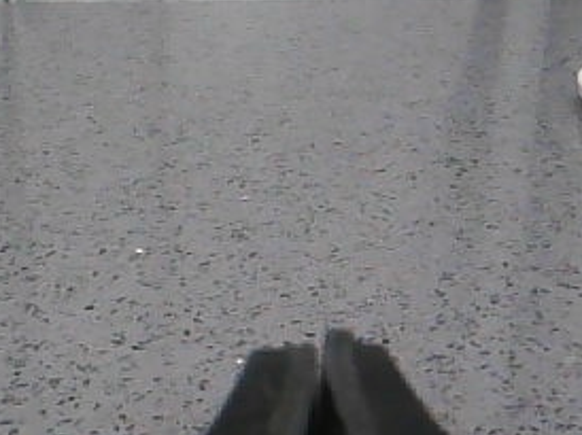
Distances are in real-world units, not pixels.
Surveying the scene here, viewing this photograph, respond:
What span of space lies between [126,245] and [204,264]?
2.9 centimetres

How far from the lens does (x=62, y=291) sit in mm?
305

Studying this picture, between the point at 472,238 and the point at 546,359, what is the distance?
68 mm

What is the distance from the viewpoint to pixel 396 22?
553 millimetres

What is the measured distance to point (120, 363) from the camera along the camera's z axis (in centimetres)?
27.2

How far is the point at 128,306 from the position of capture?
296mm

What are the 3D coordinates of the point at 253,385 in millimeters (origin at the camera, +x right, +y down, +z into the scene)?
(-4, 17, 108)

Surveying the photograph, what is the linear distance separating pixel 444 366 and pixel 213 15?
35.2 centimetres

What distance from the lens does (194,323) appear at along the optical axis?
0.943 ft

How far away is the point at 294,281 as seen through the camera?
0.307 metres

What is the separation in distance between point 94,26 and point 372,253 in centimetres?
29.6

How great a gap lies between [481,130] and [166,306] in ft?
0.555

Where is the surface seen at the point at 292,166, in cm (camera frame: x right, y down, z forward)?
(0.0, -1.9, 38.2)

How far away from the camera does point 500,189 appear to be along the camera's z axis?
14.18 inches

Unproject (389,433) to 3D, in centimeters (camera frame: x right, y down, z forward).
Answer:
(0.9, 1.9, 9.4)

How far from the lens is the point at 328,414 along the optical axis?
0.343 feet

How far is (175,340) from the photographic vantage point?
0.919ft

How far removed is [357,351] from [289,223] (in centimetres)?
22.9
